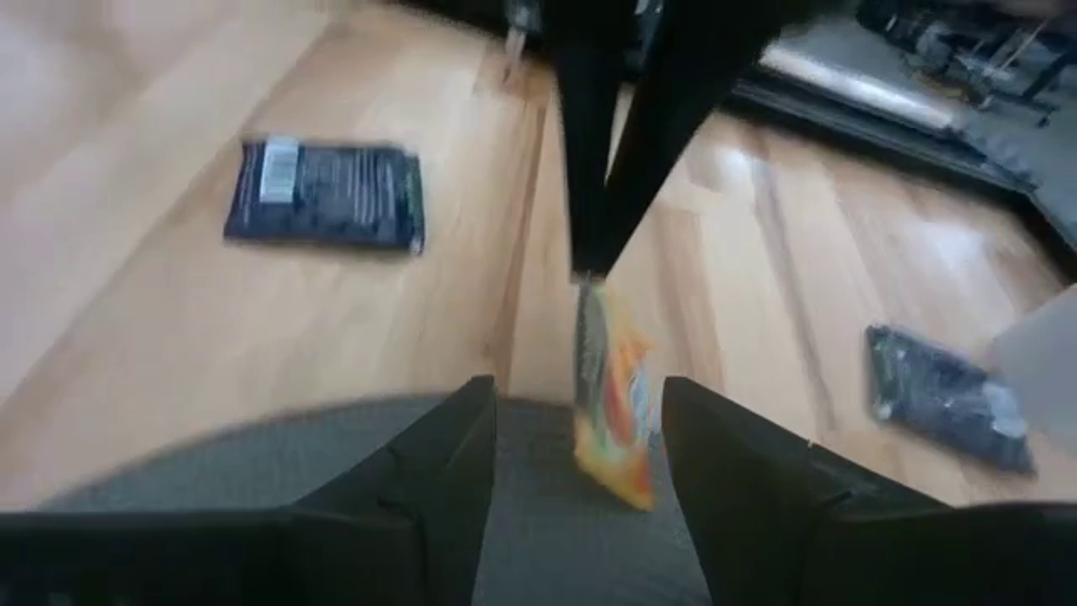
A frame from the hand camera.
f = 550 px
Which way, closer to the camera or farther from it, must the dark sachet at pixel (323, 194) be carried to arrive at the orange tea packet?
(A) farther
(B) closer
(B)
Does the orange tea packet have a width smaller than 0.9 cm?
(A) No
(B) Yes
(A)
Is the dark sachet less than 4.2 cm wide from edge to edge?
(A) No
(B) Yes
(A)
